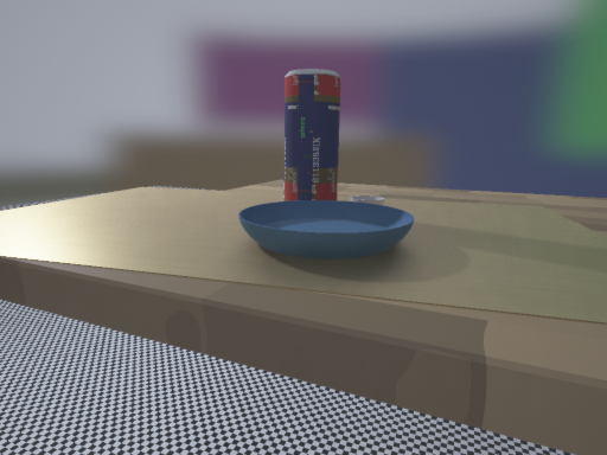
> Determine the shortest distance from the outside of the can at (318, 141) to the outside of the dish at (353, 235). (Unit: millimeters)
14
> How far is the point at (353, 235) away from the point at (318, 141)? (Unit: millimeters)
150
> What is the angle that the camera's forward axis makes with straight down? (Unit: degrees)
77
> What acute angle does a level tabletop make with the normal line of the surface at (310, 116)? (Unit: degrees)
0
